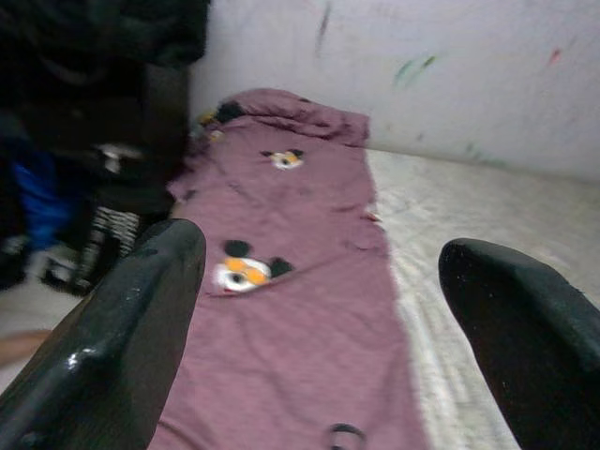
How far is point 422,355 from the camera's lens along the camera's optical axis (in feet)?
1.904

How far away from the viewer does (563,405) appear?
0.060 m

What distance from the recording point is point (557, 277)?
73 mm

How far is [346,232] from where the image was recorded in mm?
801

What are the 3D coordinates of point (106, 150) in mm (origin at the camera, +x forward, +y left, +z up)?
(962, 500, 187)

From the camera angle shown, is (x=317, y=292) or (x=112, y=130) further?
(x=112, y=130)

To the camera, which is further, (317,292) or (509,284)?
(317,292)

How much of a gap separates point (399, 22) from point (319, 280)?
0.902 m

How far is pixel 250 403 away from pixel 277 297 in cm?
19.3

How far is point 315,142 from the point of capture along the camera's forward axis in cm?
117.2

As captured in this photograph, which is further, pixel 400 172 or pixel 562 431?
pixel 400 172

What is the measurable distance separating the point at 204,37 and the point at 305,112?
14.96 inches

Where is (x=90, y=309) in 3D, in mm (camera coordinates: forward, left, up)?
(61, 34, -14)

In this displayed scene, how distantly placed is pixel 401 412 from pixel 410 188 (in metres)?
0.737

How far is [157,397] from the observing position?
0.239 feet

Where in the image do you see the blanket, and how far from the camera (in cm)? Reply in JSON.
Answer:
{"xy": [292, 282], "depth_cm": 65.2}

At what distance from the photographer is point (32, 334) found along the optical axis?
0.941m

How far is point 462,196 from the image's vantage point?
110.8 centimetres
